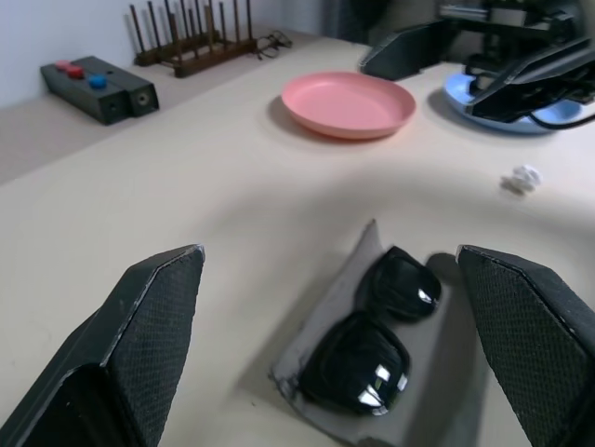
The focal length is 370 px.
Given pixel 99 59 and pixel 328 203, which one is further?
pixel 99 59

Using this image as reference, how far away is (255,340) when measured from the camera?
0.784 ft

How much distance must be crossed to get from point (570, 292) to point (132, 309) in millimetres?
81

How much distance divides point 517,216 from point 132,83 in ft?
1.629

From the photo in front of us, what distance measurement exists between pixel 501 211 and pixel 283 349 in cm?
24.6

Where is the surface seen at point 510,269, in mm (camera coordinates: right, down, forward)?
(45, 9, 77)

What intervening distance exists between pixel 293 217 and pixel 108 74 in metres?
0.385

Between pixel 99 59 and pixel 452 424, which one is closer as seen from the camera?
pixel 452 424

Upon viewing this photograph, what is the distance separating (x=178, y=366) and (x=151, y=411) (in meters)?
0.014

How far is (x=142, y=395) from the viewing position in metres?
0.065

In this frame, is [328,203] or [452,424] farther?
[328,203]

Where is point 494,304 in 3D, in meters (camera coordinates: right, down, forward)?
(0.044, 0.018, 0.083)

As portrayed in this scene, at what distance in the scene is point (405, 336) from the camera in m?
0.239

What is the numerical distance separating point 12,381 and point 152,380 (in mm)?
221

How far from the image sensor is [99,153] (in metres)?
0.434

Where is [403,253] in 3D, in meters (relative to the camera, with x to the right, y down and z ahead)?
(0.077, 0.021, 0.273)

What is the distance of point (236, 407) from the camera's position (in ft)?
0.680

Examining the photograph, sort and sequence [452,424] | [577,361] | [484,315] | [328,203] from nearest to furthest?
[577,361] < [484,315] < [452,424] < [328,203]

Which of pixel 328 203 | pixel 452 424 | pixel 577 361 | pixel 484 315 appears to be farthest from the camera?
pixel 328 203

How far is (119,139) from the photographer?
1.508 ft

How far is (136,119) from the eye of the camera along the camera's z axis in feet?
1.644

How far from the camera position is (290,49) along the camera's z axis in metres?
0.733

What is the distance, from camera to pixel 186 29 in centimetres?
70.9
